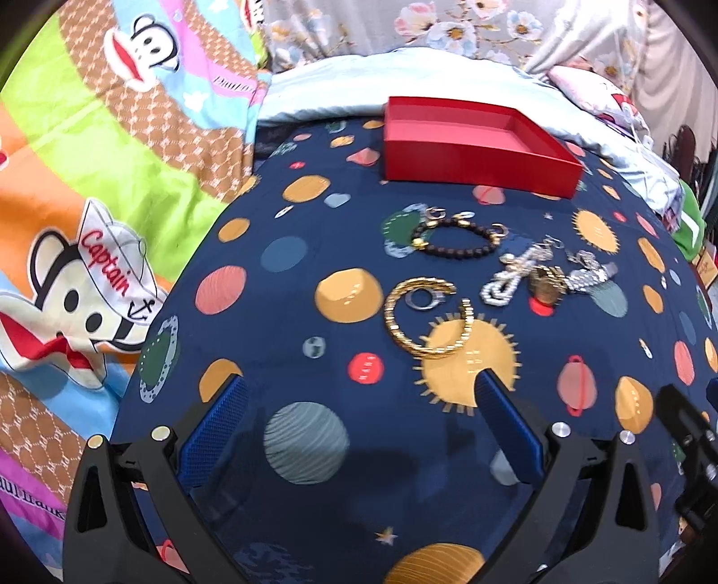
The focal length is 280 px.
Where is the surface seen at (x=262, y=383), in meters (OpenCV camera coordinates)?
(-0.060, 0.056, 0.156)

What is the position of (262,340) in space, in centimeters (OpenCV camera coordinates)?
(-6.5, 3.2, 17.5)

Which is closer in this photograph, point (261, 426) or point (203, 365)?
point (261, 426)

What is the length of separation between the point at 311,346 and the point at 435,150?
0.724ft

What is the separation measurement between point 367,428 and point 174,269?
0.29 metres

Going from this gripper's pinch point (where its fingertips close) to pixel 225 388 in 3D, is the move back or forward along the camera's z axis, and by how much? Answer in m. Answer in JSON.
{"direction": "back", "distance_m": 0.035}

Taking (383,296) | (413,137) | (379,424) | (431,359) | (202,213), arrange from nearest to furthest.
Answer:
(379,424)
(431,359)
(383,296)
(202,213)
(413,137)

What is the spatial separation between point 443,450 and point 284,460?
8.6cm

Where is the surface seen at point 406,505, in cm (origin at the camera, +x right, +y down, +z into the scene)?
(2.4, 10.8, 10.9)

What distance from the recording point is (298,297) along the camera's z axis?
19.6 cm

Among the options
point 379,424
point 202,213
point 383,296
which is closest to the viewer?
point 379,424

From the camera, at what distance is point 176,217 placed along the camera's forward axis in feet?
0.94

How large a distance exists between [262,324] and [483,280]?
0.540 feet

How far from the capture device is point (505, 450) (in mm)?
76

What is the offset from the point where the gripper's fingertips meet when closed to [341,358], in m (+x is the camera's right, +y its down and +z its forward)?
(-0.010, 0.006, 0.034)

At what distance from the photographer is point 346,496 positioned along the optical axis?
11.4 centimetres

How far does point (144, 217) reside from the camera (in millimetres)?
242

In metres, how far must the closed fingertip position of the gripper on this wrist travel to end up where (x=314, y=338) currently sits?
0.05

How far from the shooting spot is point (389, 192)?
0.27m

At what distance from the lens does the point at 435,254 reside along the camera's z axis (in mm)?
212

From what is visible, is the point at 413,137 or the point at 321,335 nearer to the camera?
the point at 321,335

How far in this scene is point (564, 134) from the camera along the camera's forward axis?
0.37 metres

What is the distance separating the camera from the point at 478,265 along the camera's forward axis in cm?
20.3

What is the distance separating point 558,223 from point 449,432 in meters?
0.24

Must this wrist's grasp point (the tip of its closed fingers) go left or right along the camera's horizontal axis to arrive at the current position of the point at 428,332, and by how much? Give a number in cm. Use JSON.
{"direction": "right", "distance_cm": 4.5}

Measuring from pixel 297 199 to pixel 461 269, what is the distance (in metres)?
0.18
